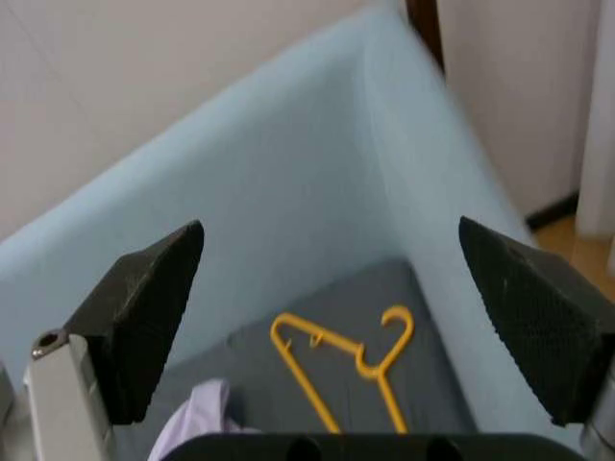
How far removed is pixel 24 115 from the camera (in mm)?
671

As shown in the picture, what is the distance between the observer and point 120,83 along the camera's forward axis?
2.168ft

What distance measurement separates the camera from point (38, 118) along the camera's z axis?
677 mm

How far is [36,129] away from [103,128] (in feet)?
0.458

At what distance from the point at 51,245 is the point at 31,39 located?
31.2cm

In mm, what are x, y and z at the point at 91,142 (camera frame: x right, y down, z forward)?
(-486, -153, 712)

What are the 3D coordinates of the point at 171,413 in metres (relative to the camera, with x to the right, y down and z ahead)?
(-0.288, 0.296, 0.675)

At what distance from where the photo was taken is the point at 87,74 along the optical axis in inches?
25.45

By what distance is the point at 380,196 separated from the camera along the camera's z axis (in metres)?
0.643

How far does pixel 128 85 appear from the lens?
665mm

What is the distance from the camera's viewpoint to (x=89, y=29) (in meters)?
0.609

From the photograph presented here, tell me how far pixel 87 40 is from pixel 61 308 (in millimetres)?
458

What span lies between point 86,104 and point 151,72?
6.19 inches

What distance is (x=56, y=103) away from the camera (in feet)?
2.183

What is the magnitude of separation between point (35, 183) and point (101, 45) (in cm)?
32.7

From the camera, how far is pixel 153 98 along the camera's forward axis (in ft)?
2.236

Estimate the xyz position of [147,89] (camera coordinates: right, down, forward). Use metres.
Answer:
(-0.338, -0.229, 0.672)
